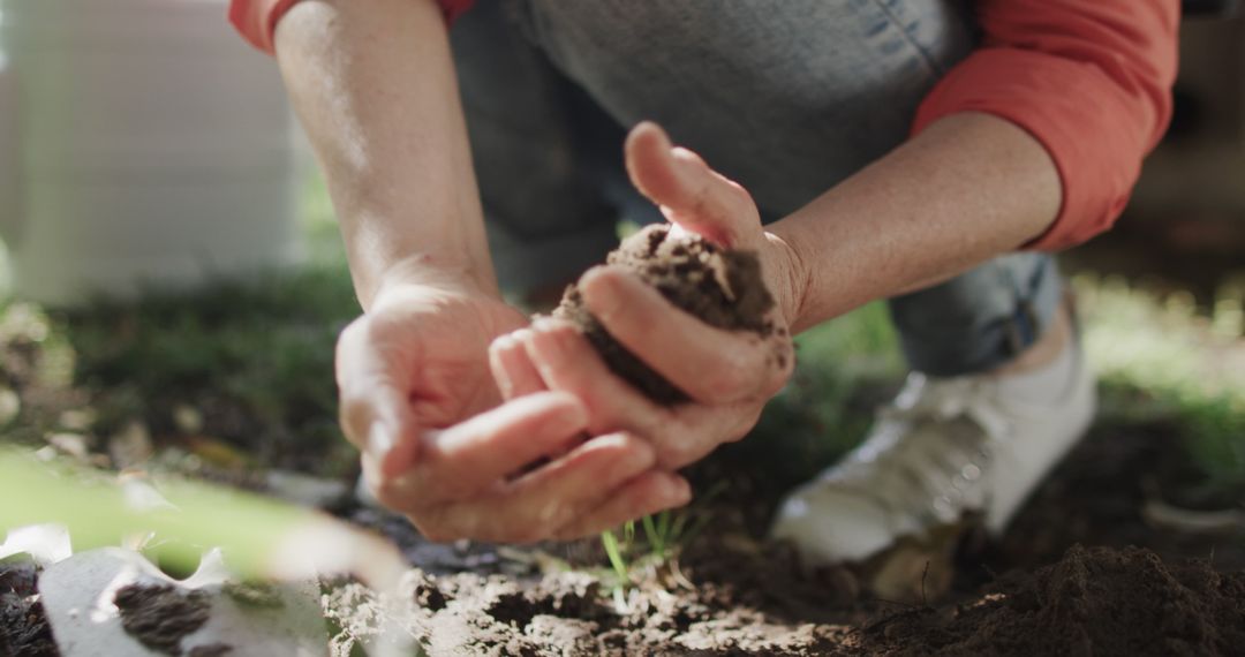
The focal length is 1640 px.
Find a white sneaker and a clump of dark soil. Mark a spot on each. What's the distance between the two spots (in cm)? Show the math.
White sneaker: at (942, 460), depth ≈ 109.6 cm
Clump of dark soil: at (686, 288), depth ≈ 70.8 cm
Difference across the image ≈ 21.4 cm
Depth difference = 109.6 − 70.8 = 38.8 cm
Distance = √(difference across the image² + depth difference²) = √(21.4² + 38.8²) = 44.3 cm
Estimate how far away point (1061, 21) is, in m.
0.898
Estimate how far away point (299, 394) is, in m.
1.284
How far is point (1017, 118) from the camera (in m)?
0.862
